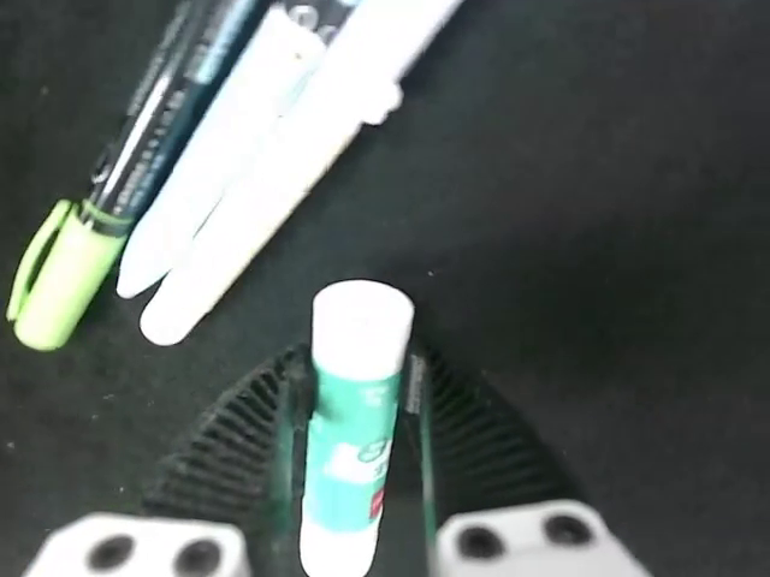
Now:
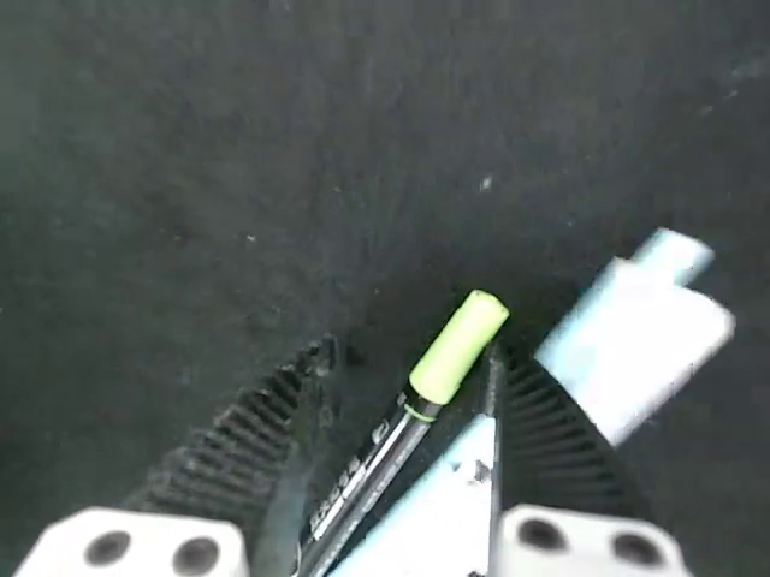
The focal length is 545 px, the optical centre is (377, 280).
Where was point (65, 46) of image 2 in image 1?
out of view
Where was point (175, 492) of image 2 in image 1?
on the gripper
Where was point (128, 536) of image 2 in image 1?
on the gripper
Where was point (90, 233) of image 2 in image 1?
out of view
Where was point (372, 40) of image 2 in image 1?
out of view
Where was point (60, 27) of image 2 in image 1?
out of view
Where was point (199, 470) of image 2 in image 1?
on the gripper
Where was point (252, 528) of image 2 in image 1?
on the gripper
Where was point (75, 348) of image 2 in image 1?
out of view
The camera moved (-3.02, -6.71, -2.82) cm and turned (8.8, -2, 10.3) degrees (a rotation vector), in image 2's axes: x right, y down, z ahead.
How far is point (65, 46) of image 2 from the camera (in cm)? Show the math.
Same point in image 1: out of view, so can't triangulate
Depth by eye: about 10.8 cm
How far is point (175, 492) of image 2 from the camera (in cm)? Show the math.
Same point in image 1: it moves with the camera, so can't triangulate
Depth by eye: about 8.6 cm
